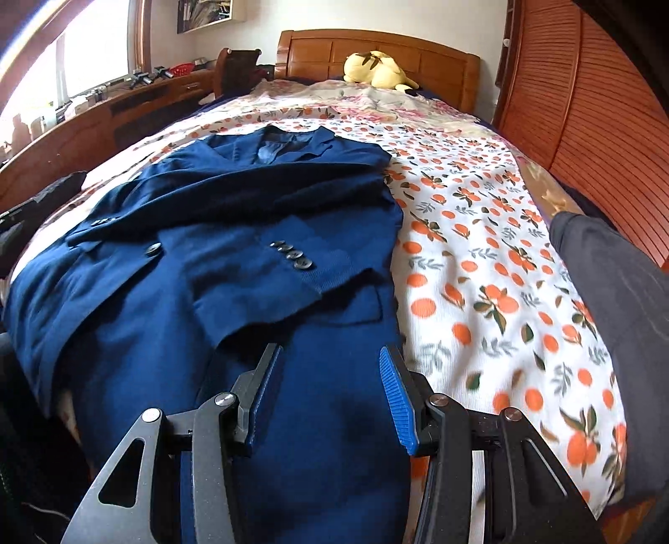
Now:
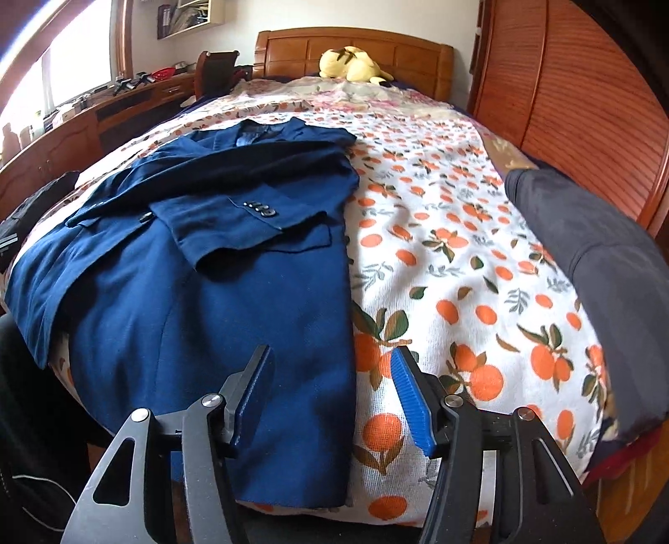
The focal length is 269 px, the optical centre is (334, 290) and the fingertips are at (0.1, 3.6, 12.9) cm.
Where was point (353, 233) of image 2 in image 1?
[402, 294]
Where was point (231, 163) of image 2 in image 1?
[253, 186]
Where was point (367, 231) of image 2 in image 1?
[417, 292]
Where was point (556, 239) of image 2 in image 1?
[604, 307]
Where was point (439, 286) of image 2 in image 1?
[494, 371]
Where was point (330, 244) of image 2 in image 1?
[381, 318]
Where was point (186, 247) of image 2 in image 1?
[203, 315]
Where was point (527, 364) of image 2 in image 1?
[564, 454]
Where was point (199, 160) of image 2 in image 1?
[215, 180]
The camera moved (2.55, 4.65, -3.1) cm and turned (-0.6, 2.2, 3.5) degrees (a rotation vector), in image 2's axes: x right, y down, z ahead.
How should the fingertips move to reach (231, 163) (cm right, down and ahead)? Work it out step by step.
In image 1: (253, 186)
Lens distortion: too large to triangulate
Depth ≈ 25.7 cm
Right of the camera ≈ -11.4 cm
Down from the camera ≈ -14.0 cm
From the fingertips = (right, down, depth) − fingertips = (-11.4, -14.0, 25.7) − (0.1, 3.6, 12.9) = (-11.5, -17.6, 12.8) cm
Is that point where the fingertips would close? no
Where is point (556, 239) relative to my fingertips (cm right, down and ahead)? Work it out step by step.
In image 1: (604, 307)
Lens distortion: too large to triangulate
Depth ≈ 21.0 cm
Right of the camera ≈ 24.0 cm
Down from the camera ≈ -5.4 cm
From the fingertips = (right, down, depth) − fingertips = (24.0, -5.4, 21.0) − (0.1, 3.6, 12.9) = (23.9, -9.0, 8.1) cm
Is that point where the fingertips would close? no
